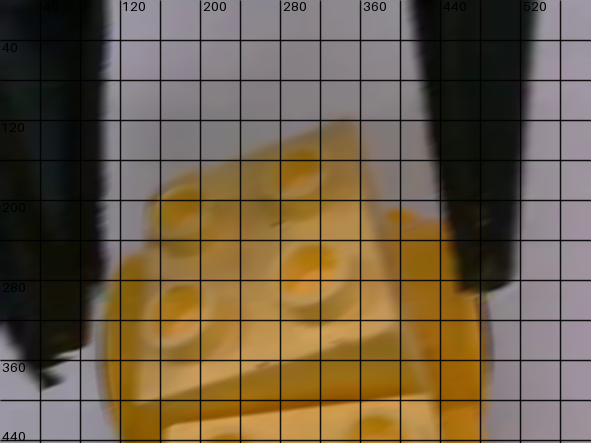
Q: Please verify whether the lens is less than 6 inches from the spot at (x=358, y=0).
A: nope
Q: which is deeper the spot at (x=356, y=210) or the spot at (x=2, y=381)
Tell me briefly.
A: That would be the spot at (x=2, y=381).
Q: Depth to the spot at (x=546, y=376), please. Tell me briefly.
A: It's about 4.6 inches away.
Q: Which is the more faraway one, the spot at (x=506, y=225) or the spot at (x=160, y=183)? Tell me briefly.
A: The spot at (x=160, y=183), by depth.
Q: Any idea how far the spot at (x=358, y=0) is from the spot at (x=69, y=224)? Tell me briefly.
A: About 6.0 inches apart.
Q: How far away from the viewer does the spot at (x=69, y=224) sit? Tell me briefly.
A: I'd say 3.1 inches.
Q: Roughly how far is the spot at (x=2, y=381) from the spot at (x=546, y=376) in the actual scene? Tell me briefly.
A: ~4.0 inches
